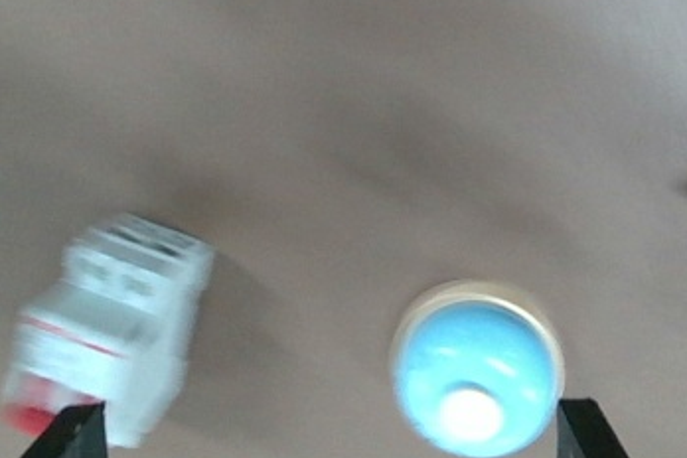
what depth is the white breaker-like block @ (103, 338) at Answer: approximately 26.3 cm
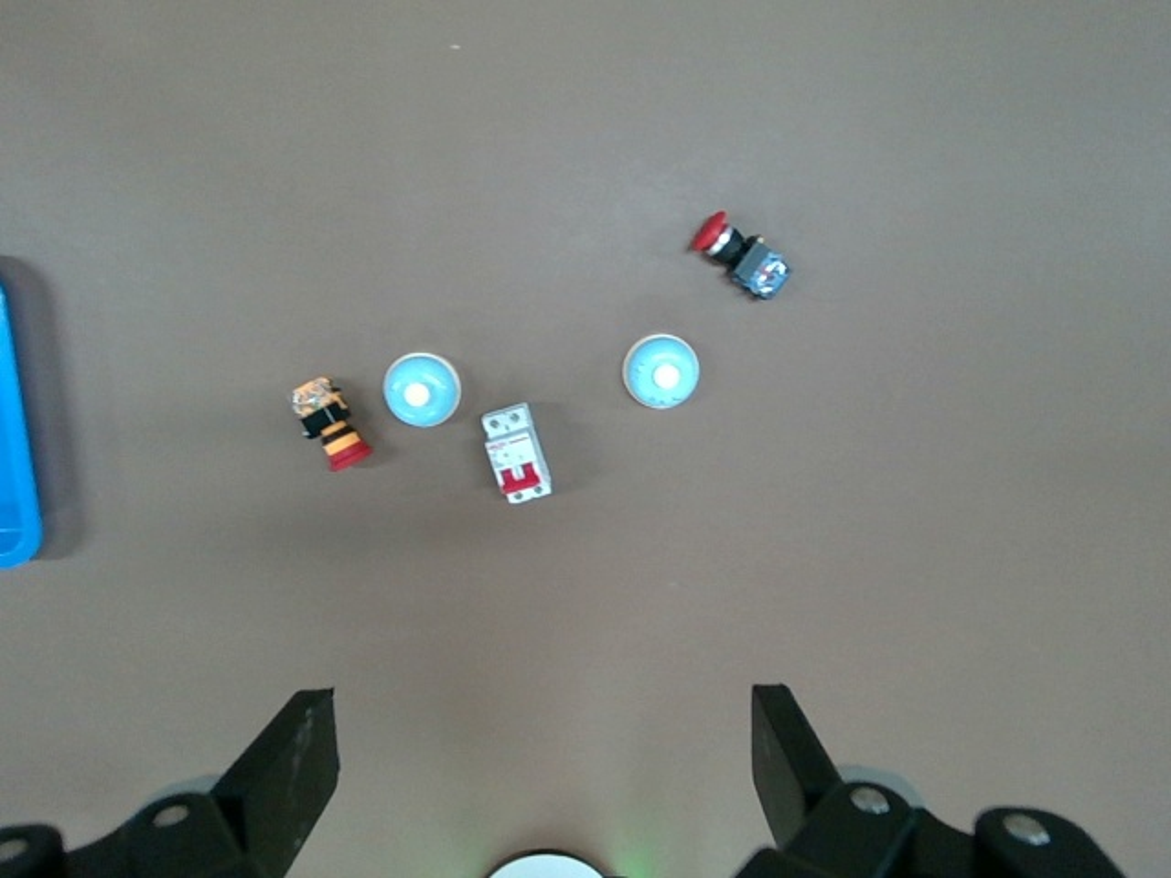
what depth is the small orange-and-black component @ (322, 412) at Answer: approximately 58.7 cm
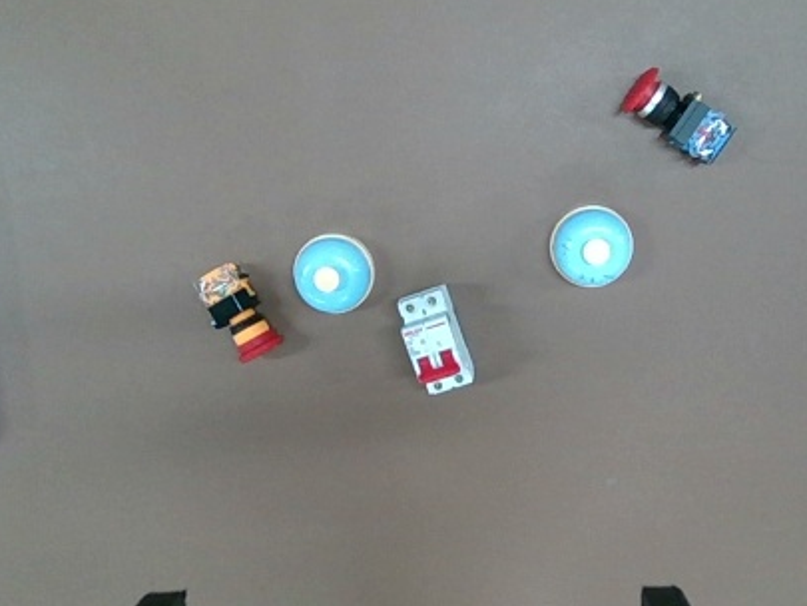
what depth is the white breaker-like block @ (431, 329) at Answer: approximately 56.8 cm
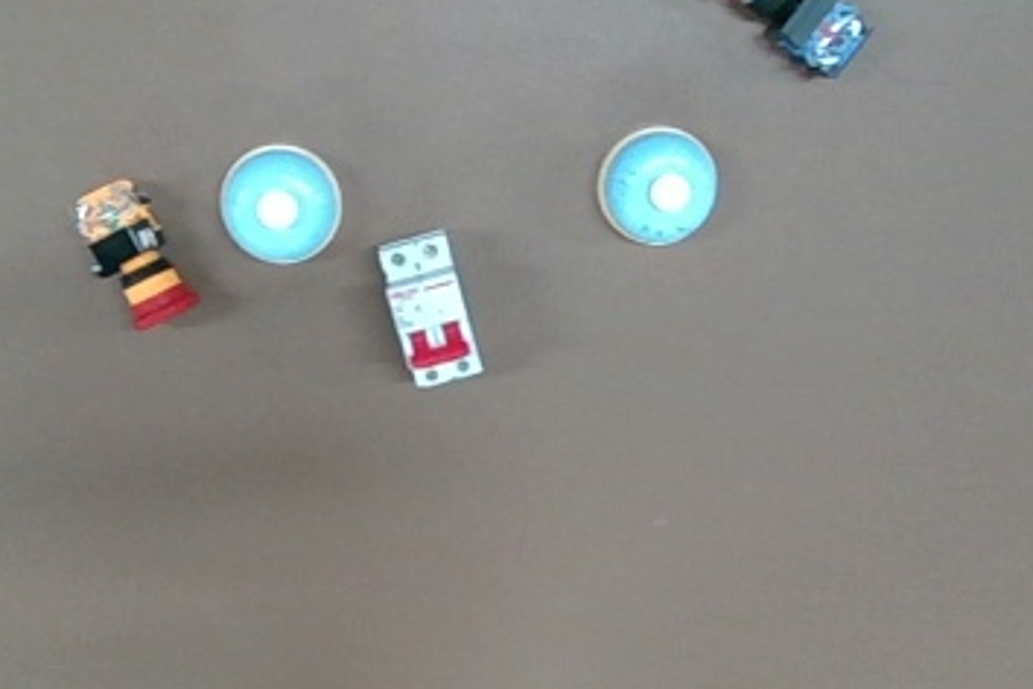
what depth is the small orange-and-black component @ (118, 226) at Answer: approximately 58.9 cm
